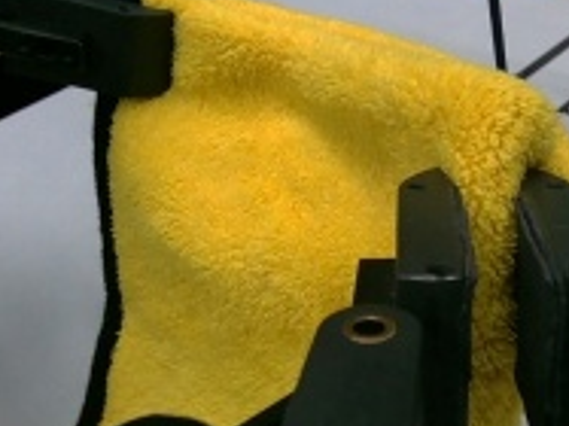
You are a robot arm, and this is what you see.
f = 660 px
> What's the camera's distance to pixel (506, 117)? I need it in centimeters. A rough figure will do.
10 cm.
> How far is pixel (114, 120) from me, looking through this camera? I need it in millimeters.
185 mm.
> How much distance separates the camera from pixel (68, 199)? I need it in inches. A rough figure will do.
16 in.
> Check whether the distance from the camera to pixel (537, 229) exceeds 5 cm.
Yep.
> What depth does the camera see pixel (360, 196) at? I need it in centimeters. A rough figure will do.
14 cm.
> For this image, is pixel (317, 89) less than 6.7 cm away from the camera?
Nope.
